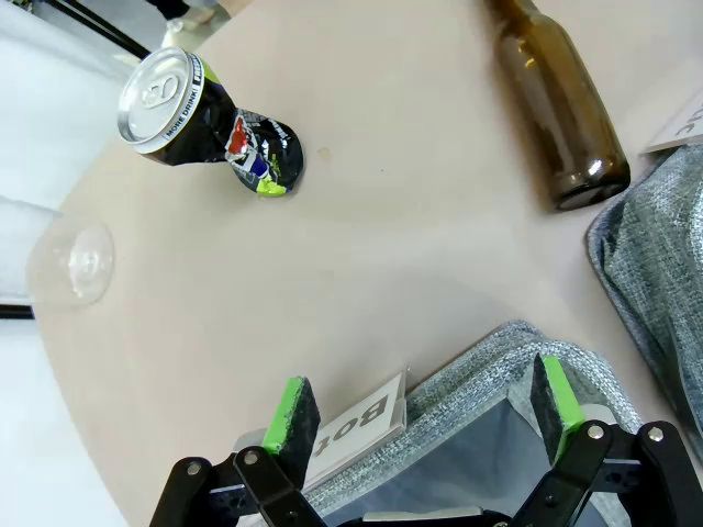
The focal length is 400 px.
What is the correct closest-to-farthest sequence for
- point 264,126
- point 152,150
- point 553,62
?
point 152,150
point 553,62
point 264,126

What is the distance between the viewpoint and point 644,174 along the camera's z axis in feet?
0.696

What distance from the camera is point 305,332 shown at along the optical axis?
0.266 metres

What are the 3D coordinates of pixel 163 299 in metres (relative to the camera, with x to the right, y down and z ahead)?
(-0.156, 0.024, 0.303)

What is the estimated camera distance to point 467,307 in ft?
0.784

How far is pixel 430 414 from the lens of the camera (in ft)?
0.534

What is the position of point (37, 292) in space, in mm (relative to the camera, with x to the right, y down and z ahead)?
(-370, 27, 363)

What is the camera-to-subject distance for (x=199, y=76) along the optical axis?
164 millimetres

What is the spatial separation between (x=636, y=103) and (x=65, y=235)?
0.542 metres

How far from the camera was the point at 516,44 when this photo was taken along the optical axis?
205 millimetres

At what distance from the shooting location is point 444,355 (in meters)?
0.240

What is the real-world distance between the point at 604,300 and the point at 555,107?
122 millimetres

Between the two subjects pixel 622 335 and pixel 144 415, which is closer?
pixel 622 335

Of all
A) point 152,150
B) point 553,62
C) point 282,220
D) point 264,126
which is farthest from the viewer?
point 282,220

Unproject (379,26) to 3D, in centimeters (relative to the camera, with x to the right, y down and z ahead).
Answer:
(2.2, -19.3, 27.5)

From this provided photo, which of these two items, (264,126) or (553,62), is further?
(264,126)

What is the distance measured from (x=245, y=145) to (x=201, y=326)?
0.148 meters

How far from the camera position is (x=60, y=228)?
35.7cm

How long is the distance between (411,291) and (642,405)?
6.95 inches

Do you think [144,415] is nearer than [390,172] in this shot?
No

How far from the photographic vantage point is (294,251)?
0.274 m

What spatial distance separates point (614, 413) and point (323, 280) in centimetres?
19.3

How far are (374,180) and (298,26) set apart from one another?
16.4 cm
